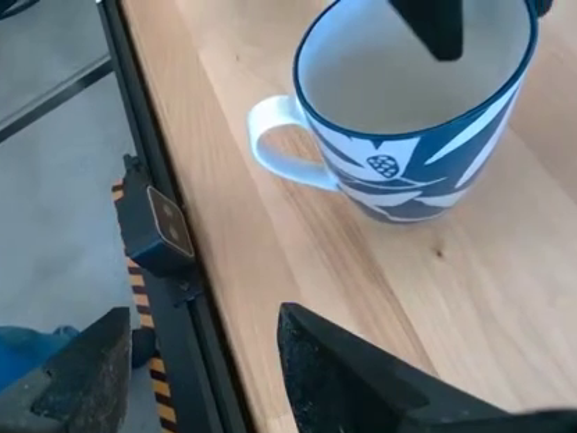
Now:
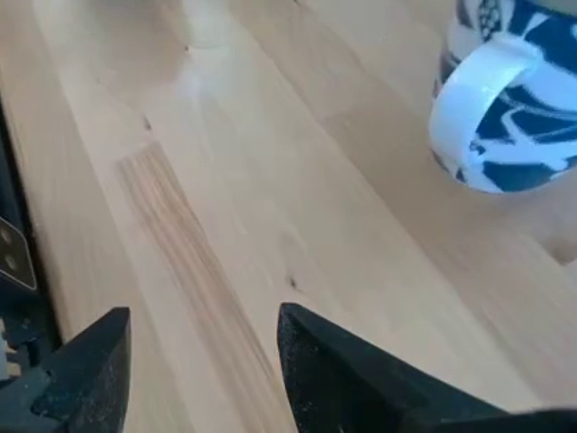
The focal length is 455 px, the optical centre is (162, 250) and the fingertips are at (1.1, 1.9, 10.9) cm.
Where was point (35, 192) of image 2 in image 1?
[185, 169]
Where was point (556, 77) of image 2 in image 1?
out of view
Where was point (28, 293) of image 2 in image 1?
[188, 259]
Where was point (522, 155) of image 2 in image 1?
out of view
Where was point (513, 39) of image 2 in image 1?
out of view
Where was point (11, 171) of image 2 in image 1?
[162, 150]
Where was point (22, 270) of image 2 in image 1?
[182, 240]
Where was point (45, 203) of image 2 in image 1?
[194, 179]
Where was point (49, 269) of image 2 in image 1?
[200, 236]
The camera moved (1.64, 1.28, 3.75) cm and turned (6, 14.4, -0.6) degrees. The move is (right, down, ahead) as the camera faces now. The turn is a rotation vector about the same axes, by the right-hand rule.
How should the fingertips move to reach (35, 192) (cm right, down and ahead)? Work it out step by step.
Same point in image 1: (185, 169)
Lens distortion: small
With the camera's turn undone = (185, 169) rotated by (-6, -14.4, 0.6) degrees = (70, 216)
Disparity in x = 70 - 35 = 35 px
Pixels from centre = 70 - 162 = -92 px
Depth = (focal length · move right - pixels from centre · move ahead) / disparity = (455 · 1.64 - (-92) · 3.75) / 35 = (746.2 - (-345)) / 35 = 1091.2 / 35 = 31.2 cm
Right of the camera = (x - centre x) · depth / focal length = (35 - 162) · 31.2 / 455 = -8.7 cm
Down from the camera = (y - centre y) · depth / focal length = (192 - 250) · 31.2 / 455 = -4.0 cm
Offset = (right, down, depth) - fingertips = (-8.7, -4.0, 31.2) - (1.1, 1.9, 10.9) = (-9.8, -5.9, 20.3) cm
Is that point where the fingertips would close? no
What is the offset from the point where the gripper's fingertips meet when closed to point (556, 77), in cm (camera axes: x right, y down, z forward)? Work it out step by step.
Same point in image 1: out of view, so can't triangulate
Depth by eye ≈ 15.2 cm
Right of the camera ≈ 13.3 cm
Down from the camera ≈ -5.9 cm
Offset = (right, down, depth) - fingertips = (13.3, -5.9, 15.2) - (1.1, 1.9, 10.9) = (12.2, -7.8, 4.3) cm
Is that point where the fingertips would close? no
